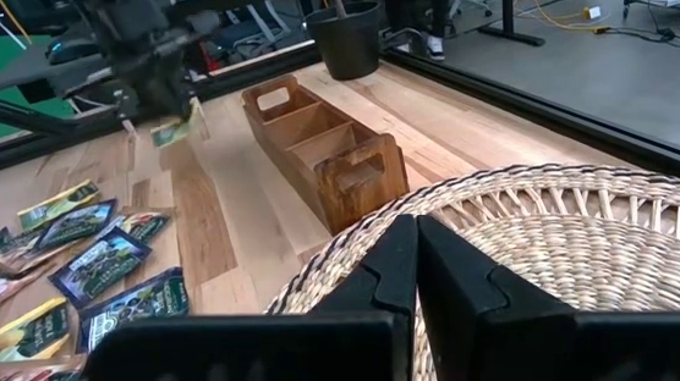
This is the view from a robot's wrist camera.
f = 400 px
(1) If the frame stays fixed, which way must the picture move to put the round wicker tray near x=629, y=239 in the centre, right or left? Answer in JSON.
Solution: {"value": "left"}
(2) In a per-half count of items, which half's total, left or right, does the round wicker tray near x=629, y=239 not add to? Answer in JSON.
Solution: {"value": "left"}
